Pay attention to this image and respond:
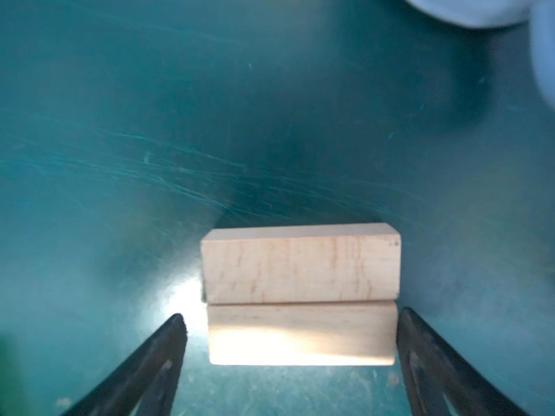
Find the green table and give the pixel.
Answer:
(131,144)

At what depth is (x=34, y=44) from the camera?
0.092 m

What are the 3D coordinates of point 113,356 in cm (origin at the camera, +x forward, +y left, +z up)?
(12.2, 7.9, -6.7)

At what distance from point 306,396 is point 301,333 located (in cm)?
4.9

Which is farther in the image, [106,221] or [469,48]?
[106,221]

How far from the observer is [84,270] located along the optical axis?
113 millimetres

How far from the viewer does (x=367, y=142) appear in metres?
0.092

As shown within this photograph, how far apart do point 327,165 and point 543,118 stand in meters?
0.086

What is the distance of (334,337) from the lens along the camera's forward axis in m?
0.093

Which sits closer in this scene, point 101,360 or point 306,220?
point 306,220

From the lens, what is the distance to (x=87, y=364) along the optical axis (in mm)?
124

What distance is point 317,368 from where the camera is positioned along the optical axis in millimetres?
117

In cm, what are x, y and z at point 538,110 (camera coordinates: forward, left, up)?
(8.5, -10.2, 3.6)

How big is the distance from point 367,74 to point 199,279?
10.8cm

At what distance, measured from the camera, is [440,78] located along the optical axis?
0.085 metres

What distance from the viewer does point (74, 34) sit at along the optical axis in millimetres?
90

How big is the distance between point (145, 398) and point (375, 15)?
0.150 meters
